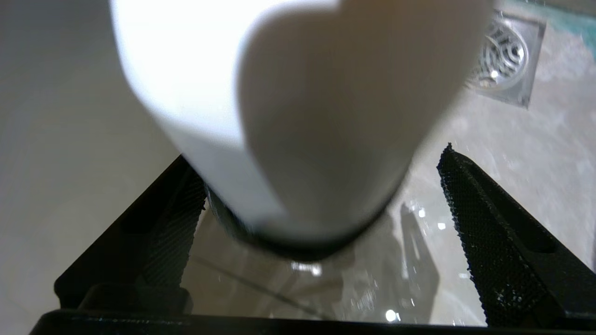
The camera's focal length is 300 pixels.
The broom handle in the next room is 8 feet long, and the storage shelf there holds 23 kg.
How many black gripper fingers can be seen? Two black gripper fingers can be seen.
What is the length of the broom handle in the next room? 8 feet
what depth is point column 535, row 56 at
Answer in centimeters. Maybe 30.4 centimetres.
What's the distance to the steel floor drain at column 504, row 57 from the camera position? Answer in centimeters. Maybe 30.5 centimetres.
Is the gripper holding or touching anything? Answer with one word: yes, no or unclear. Unclear
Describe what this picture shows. A blurry, smooth white object is close to the camera between two black textured gripper fingers, above a shiny, wet-looking floor with a metal drain near the top right.
